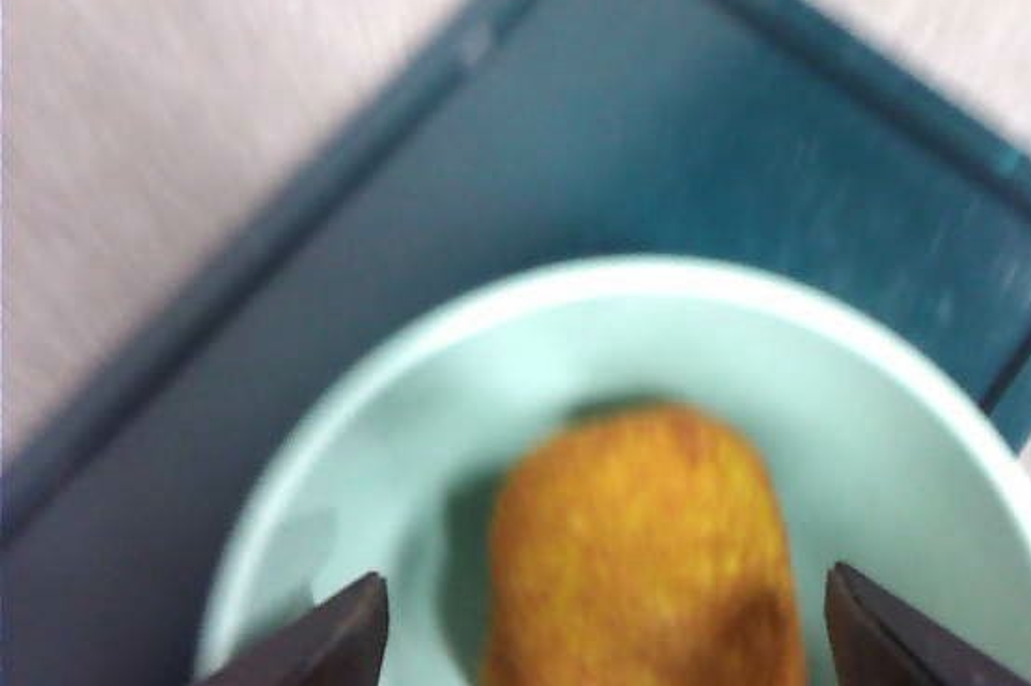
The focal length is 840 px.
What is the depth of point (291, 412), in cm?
17.7
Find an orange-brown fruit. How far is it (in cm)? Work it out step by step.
Pixel: (644, 619)
Endpoints: (491, 618), (798, 618)
Size in the image = 798 - 491 = 307 px
Real size ≈ 5.1 cm
Depth = focal length · real size / size in the image = 840 · 5.1 / 307 = 14.0 cm
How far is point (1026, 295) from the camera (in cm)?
19.1
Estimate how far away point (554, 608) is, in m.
0.13
